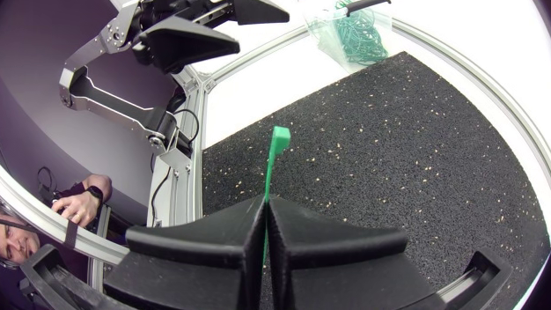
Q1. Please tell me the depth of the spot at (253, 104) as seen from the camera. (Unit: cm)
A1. 52.7 cm

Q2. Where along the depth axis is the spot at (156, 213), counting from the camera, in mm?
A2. 453 mm

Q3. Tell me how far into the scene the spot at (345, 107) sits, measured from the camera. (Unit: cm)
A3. 37.2 cm

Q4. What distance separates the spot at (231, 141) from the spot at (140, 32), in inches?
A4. 12.6 in

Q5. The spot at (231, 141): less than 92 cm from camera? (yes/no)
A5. yes

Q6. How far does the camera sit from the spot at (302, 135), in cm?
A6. 38.0 cm

